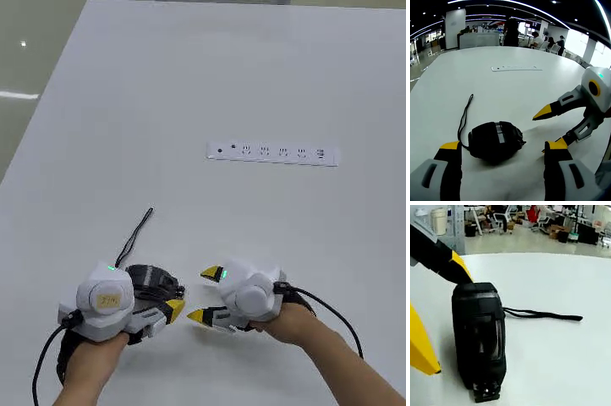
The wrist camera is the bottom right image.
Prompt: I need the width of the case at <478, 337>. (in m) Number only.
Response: 0.043

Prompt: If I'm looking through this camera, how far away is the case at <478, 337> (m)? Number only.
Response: 0.144

